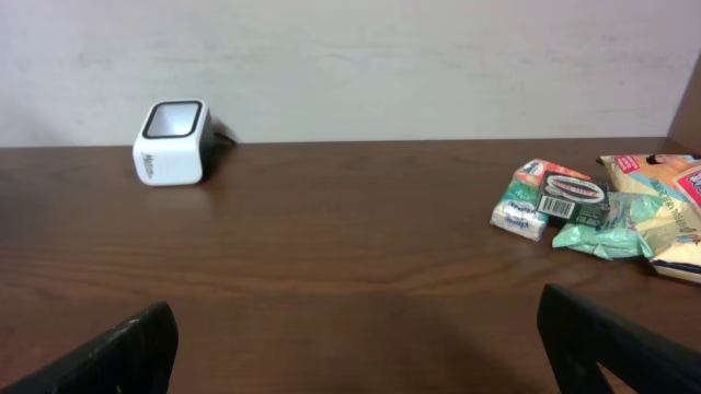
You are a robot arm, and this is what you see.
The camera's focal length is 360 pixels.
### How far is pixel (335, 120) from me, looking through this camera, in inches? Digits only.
23.3

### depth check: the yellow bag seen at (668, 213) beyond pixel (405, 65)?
no

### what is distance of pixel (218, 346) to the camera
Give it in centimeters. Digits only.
27.6

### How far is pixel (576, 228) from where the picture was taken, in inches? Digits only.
14.1

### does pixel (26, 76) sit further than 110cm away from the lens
no

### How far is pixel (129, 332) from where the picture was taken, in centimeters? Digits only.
7.6

